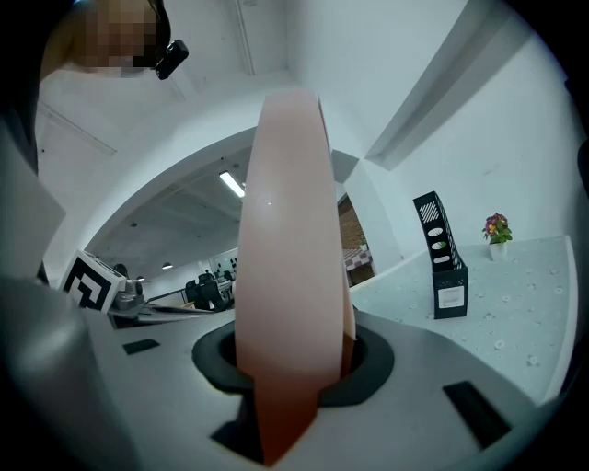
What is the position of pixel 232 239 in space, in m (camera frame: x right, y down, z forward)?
(-2.353, 0.202, 5.059)

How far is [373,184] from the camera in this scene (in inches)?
33.18

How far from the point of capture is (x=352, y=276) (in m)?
2.442

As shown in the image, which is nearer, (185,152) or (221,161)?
(185,152)

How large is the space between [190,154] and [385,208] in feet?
5.320

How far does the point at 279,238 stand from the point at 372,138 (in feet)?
3.233

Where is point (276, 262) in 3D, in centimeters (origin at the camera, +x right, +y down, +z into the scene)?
(-0.8, 1.3, 6.1)

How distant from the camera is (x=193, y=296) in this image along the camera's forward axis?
2.620 metres

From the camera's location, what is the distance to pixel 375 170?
0.849 meters

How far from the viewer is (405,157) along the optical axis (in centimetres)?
66.4

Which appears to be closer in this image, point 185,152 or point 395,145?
point 395,145

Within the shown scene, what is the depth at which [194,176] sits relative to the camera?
267.6 centimetres

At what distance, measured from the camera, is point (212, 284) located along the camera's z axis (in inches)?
95.68

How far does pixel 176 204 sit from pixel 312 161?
15.230ft

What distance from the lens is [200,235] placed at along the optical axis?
485.4 centimetres

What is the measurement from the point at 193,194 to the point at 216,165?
1238mm

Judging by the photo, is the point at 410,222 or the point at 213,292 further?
the point at 213,292
